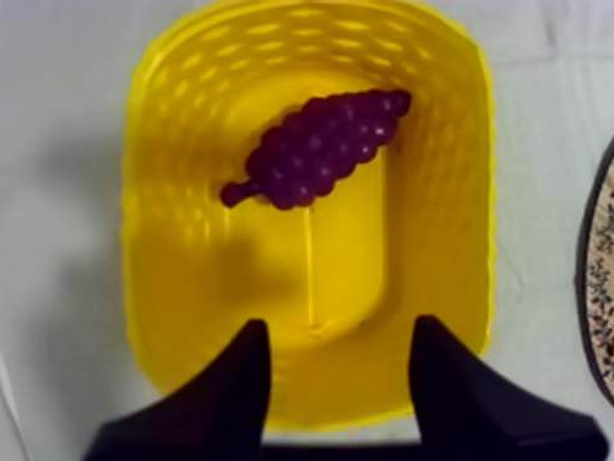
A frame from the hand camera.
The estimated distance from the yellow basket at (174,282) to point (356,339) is 5.3 inches.
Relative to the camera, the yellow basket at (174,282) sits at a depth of 11.3 inches.
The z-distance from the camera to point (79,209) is 14.2 inches.
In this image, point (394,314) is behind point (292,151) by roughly 2.0 inches.
